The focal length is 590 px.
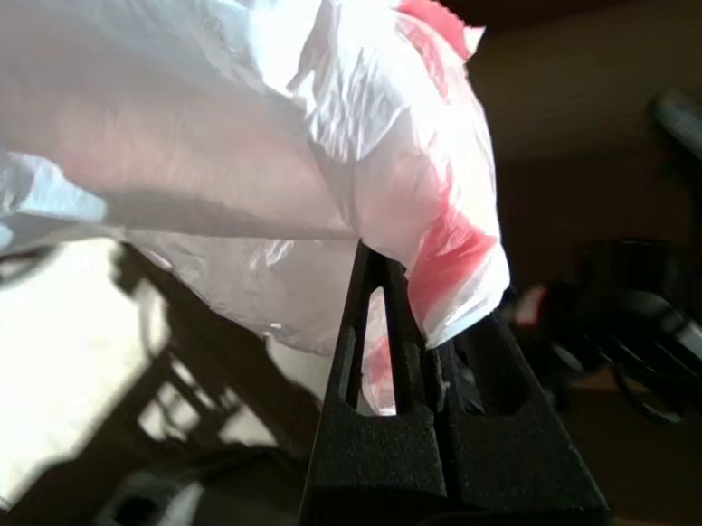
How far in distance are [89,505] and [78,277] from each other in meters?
0.28

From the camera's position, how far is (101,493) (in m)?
0.73

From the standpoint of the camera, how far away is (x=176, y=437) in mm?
823

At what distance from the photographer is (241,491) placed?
0.58 m

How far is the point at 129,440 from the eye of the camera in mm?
768

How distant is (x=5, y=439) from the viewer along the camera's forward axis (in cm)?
64.9

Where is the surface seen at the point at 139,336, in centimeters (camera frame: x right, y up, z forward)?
(-28.7, -10.0, 79.9)

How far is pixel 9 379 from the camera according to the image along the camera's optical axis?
0.66m

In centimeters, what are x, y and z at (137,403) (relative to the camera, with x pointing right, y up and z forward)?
(-28.6, -18.7, 78.4)

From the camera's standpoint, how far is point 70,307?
0.72 m

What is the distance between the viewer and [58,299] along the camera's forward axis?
71.3cm

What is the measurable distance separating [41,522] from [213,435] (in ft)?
0.85

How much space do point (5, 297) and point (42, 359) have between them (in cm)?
8.3

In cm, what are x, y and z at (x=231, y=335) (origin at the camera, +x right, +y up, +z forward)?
(-19.0, -11.5, 92.9)

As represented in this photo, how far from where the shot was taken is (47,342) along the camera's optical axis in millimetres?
698
